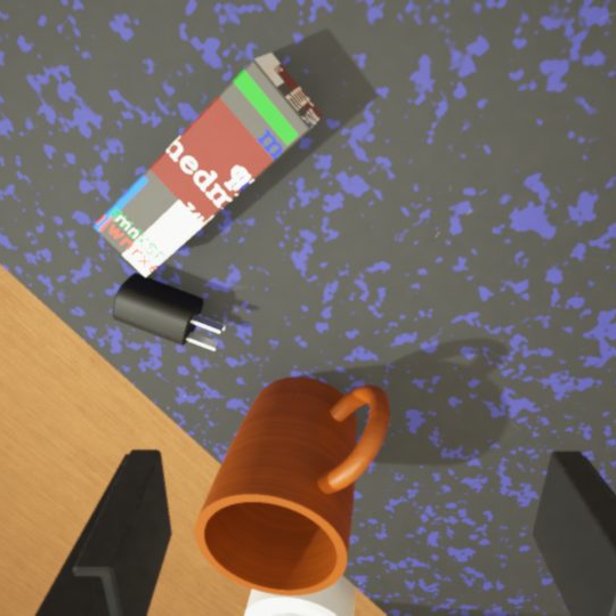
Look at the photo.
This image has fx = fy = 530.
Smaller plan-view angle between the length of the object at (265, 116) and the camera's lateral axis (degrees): 42
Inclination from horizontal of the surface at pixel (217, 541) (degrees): 90
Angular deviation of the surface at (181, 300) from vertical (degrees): 1
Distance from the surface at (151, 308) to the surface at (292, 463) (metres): 0.111
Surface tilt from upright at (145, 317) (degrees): 89
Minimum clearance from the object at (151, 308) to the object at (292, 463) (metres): 0.042
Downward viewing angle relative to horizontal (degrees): 58
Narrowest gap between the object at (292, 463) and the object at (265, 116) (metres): 0.097
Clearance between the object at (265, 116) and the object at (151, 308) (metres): 0.017
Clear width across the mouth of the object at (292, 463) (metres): 0.067
